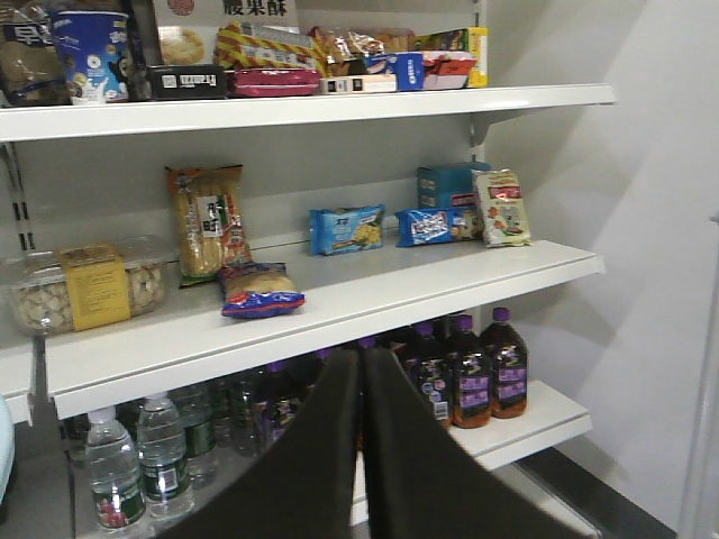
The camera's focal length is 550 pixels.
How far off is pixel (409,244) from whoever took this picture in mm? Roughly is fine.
Close to 1085 mm.
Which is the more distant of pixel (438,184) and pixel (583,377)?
Pixel (583,377) is further away.
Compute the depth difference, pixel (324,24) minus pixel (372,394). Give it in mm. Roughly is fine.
915 mm more distance.
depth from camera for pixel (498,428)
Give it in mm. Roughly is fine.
About 1021 mm.
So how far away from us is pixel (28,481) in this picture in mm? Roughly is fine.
The depth is 916 mm.
